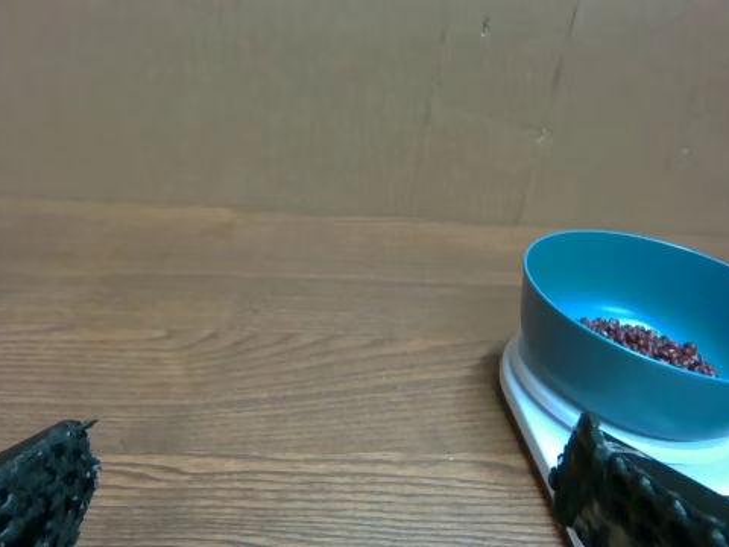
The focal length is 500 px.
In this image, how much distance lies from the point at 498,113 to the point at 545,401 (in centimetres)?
38.5

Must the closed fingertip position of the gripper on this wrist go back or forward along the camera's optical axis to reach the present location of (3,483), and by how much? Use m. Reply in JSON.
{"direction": "back", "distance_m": 0.027}

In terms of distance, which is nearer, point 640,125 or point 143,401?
point 143,401

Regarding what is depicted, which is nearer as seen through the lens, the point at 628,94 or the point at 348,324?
the point at 348,324

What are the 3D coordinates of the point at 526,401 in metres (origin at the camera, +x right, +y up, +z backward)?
(0.106, -0.085, -0.330)

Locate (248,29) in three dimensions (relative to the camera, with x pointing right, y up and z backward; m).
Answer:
(-0.122, 0.255, -0.509)

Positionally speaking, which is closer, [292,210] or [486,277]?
[486,277]

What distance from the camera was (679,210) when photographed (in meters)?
0.690

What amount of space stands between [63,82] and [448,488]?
0.544 meters

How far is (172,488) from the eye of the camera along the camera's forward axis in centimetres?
26.2

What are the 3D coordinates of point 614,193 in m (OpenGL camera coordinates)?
(0.327, 0.105, -0.665)

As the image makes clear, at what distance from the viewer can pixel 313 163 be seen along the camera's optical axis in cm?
59.0

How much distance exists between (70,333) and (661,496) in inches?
15.31

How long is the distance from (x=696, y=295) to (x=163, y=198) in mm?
543

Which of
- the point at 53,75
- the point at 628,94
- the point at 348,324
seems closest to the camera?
the point at 348,324

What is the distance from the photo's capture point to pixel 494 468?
30.4cm

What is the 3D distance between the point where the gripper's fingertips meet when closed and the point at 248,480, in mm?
204

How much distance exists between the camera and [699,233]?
27.79 inches

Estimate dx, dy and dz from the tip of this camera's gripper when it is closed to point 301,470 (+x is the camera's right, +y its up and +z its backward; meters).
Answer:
(-0.030, -0.080, -0.189)

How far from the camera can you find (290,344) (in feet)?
1.252

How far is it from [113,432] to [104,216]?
1.059ft

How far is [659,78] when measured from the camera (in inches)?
23.42

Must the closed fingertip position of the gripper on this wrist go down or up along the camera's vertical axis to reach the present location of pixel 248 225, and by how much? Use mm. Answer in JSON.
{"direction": "up", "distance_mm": 88}

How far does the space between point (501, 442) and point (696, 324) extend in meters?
0.175

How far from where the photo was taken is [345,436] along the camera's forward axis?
1.016ft

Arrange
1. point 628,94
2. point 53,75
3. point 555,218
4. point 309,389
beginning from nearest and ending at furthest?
point 309,389, point 53,75, point 628,94, point 555,218

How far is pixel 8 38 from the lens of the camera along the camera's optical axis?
0.481 m
